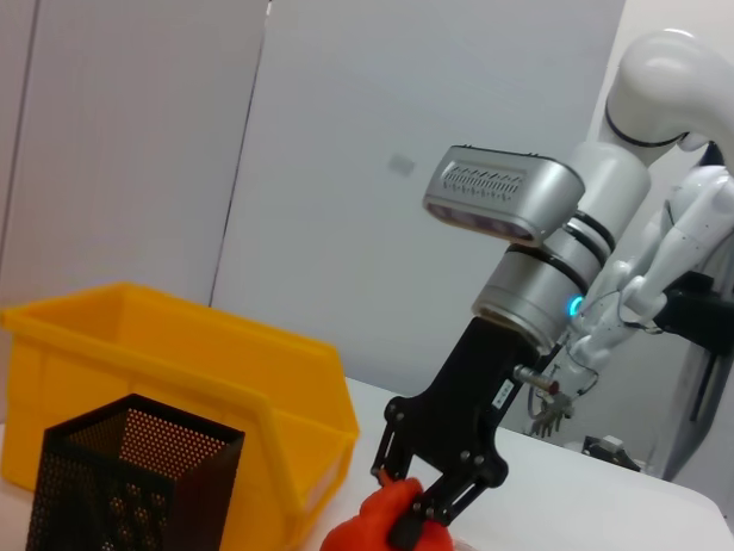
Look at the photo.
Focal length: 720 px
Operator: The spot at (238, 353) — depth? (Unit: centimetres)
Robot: About 55.8 cm.
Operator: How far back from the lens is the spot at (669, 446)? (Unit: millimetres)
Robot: Around 2025 mm.
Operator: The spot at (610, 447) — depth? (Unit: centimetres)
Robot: Close to 216.8 cm.
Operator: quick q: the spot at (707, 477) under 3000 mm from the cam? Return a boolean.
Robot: true
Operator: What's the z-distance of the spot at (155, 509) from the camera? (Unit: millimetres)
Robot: It's about 325 mm away.
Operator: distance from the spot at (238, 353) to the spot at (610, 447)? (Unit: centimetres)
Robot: 186.3 cm
